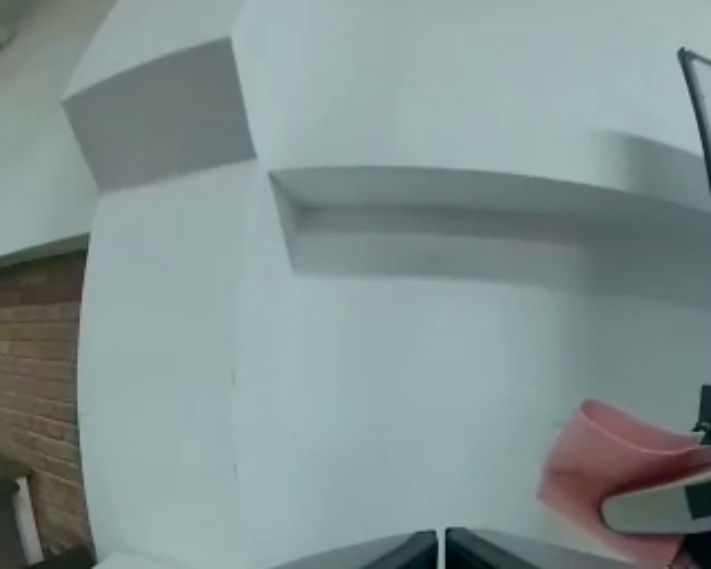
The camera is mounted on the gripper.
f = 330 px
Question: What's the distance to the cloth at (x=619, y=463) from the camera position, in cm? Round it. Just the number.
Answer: 14

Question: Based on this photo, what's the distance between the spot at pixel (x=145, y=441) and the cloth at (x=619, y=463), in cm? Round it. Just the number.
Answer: 70

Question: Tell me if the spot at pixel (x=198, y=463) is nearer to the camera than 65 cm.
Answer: yes

